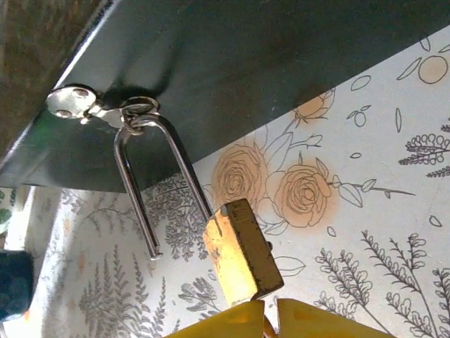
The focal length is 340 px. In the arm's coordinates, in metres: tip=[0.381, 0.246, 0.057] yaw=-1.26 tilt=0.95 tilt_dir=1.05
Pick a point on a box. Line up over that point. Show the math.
Box: pixel (273, 45)
Where the gripper would land: (349, 301)
Gap right in the picture ≈ 0.006 m (as if seen from straight overhead; perspective puts the point's pixel left of the landing spot)
Gap up in the picture ≈ 0.080 m
Picture right, in the arm's axes = (cos(yaw), sin(yaw)) = (cos(-1.26), sin(-1.26)) = (0.306, -0.952)
Picture up, in the arm's axes = (-sin(yaw), cos(yaw)) = (0.952, 0.306)
Move = gap right × picture right + gap up × picture up = 0.006 × (0.306, -0.952) + 0.080 × (0.952, 0.306) = (0.078, 0.019) m
New position = tip + move = (0.381, 0.246) + (0.078, 0.019) = (0.459, 0.265) m
Length of the move = √(0.078² + 0.019²) = 0.080 m
Lined up before moving (within 0.02 m)? 0.080 ≥ 0.02, so no
